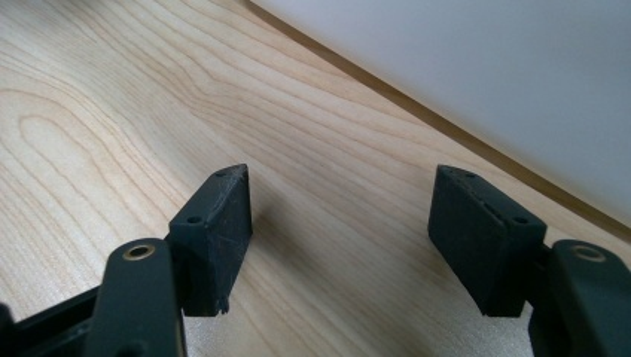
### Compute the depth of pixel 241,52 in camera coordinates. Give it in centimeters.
14.7 cm.

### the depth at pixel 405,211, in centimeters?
10.9 cm.

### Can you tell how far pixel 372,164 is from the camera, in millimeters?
118 mm.

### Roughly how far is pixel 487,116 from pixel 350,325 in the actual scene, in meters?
0.077 m.

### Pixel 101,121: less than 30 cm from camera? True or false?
True.

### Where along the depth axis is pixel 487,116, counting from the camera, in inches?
4.0 in.

